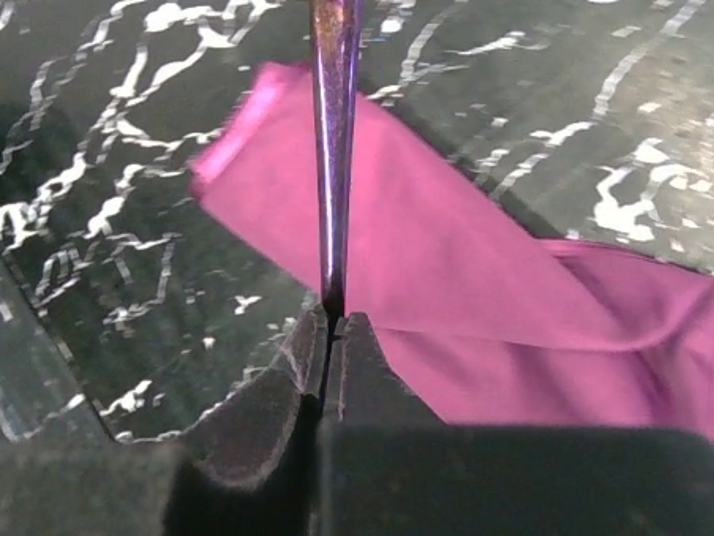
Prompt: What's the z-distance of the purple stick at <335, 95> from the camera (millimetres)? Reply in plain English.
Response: I'd say 135 millimeters.

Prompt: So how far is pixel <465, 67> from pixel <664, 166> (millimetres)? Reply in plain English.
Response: About 98 millimeters, straight-line.

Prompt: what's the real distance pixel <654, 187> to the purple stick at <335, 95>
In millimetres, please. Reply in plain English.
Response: It comes to 203 millimeters.

